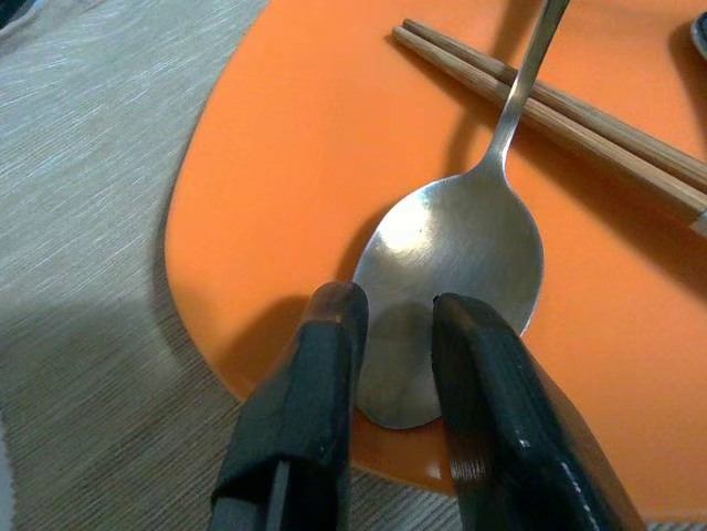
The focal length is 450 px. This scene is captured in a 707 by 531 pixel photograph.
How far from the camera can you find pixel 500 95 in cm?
12.9

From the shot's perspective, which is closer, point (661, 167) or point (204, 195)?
point (661, 167)

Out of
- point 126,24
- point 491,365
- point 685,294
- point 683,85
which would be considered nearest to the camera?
point 491,365

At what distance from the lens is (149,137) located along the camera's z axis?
0.538 ft

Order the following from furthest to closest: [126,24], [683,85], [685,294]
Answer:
1. [126,24]
2. [683,85]
3. [685,294]

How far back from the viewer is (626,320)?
101 millimetres

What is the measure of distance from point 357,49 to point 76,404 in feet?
0.470

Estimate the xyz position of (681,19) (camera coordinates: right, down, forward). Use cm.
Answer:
(9.8, -7.6, 13.7)

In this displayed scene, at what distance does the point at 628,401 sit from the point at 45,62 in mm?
247

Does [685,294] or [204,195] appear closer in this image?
[685,294]

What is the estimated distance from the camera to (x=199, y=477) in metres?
0.107

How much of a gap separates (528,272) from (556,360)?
2.3cm

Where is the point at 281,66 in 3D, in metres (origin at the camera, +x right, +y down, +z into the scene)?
(-0.028, -0.072, 0.160)

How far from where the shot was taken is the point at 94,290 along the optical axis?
0.139 meters

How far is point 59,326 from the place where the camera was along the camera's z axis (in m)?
0.136

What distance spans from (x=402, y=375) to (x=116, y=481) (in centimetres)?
7.6

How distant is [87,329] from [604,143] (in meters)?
0.153

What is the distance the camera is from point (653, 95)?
5.03 inches

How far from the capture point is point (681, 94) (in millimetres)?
126

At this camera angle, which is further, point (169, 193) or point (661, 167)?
point (169, 193)

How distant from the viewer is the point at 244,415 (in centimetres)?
6.5

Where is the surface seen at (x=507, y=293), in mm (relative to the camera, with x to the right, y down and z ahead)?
(37, 6, 111)

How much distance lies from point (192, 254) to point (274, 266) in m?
0.025
